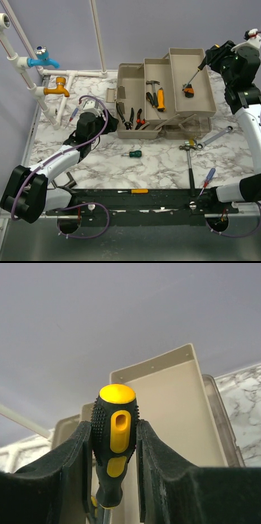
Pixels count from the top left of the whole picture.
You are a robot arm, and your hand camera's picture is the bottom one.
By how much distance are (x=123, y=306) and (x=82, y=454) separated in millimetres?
402

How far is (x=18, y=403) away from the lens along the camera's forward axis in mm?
674

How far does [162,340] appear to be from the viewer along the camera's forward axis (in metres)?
0.515

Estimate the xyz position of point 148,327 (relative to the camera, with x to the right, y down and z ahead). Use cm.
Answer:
(3.8, -14.3, 48.3)

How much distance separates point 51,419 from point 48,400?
0.113 meters

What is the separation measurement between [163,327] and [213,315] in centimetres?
10.5

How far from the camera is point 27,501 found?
0.151 feet

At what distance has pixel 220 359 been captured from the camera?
1.878 ft

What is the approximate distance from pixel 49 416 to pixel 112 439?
2.195 ft

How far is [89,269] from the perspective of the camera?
1.243 feet

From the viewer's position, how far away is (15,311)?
431 mm

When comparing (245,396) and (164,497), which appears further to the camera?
(245,396)

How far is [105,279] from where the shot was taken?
0.394 meters

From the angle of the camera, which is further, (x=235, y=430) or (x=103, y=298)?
(x=235, y=430)

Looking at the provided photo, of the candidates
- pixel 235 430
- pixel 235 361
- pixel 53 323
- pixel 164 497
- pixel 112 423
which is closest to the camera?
pixel 164 497

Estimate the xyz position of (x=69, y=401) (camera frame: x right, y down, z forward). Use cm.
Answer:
(-18.9, 2.6, 68.4)

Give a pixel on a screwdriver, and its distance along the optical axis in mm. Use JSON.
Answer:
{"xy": [116, 429], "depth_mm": 127}

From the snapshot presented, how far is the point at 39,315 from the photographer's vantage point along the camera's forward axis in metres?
0.442
